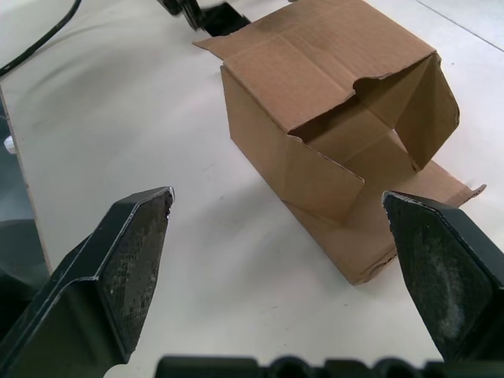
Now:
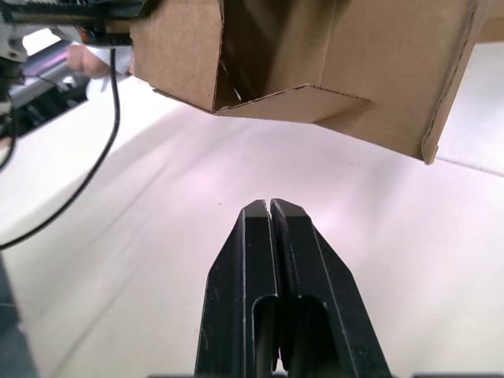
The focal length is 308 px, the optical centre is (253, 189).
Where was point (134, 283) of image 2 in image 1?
[135, 126]
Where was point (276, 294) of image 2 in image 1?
on the gripper
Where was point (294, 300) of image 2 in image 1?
on the gripper
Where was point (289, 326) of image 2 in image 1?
on the gripper
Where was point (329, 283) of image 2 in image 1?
on the gripper
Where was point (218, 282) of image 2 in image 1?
on the gripper
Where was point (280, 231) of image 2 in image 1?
on the gripper
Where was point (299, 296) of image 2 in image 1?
on the gripper
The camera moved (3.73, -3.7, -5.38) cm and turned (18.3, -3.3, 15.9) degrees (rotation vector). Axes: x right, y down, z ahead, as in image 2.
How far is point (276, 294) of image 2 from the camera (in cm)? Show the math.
In image 1: it moves with the camera, so can't triangulate
Depth ≈ 5.9 cm
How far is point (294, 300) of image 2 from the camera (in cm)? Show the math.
In image 1: it moves with the camera, so can't triangulate
Depth ≈ 6.0 cm
